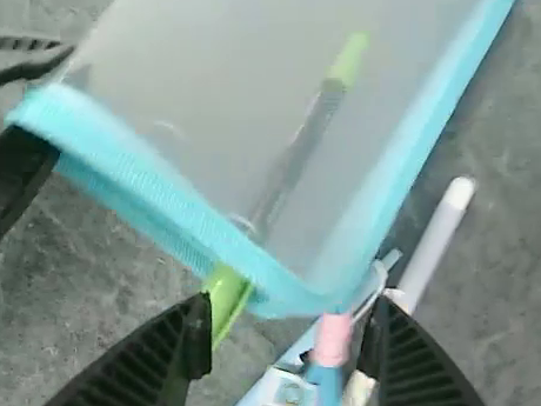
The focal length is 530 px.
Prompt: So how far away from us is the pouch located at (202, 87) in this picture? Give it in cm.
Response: 23.7 centimeters.

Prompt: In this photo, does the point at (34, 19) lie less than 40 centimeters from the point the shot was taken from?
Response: Yep.

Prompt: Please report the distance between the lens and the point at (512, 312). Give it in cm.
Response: 28.5 centimeters.

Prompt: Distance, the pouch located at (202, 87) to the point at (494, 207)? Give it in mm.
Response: 161 millimeters.

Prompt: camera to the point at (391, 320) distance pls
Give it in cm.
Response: 12.0 centimeters.

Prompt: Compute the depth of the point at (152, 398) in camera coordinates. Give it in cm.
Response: 9.6 centimeters.

